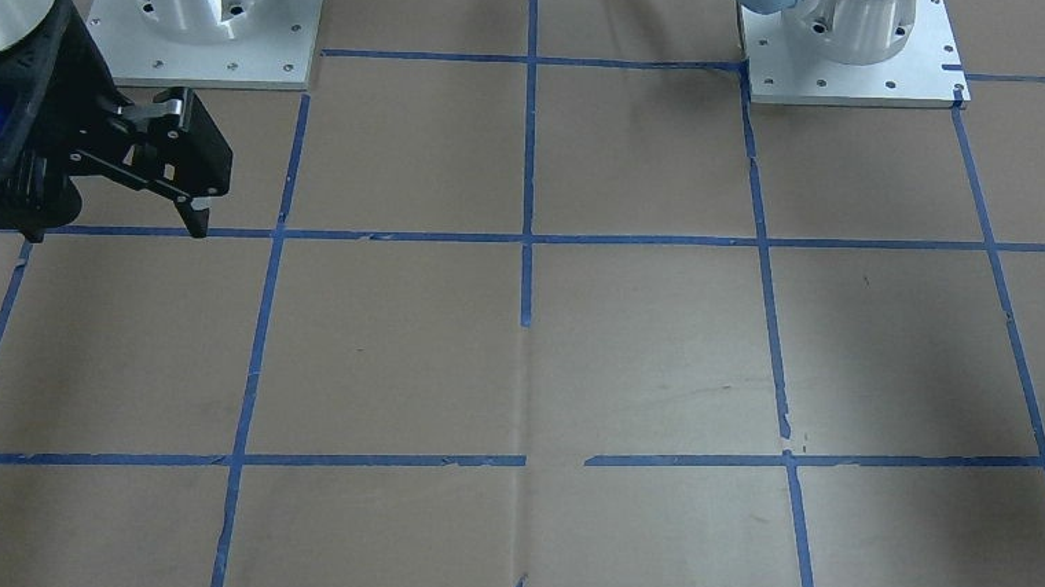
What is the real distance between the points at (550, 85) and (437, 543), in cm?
53.2
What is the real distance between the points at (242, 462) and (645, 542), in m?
0.36
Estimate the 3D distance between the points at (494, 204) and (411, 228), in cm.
8.8
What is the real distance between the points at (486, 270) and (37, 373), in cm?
41.8
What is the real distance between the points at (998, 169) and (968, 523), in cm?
41.2
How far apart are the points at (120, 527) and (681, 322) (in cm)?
52.8
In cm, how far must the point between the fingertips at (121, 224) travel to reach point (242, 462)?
33.3
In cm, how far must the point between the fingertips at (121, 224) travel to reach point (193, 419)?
34.5
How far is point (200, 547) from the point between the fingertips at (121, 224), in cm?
34.9
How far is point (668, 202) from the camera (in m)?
1.00
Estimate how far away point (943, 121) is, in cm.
107.7
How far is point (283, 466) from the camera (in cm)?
83.9
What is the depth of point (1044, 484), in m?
0.86
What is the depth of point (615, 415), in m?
0.88
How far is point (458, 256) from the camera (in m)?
0.95
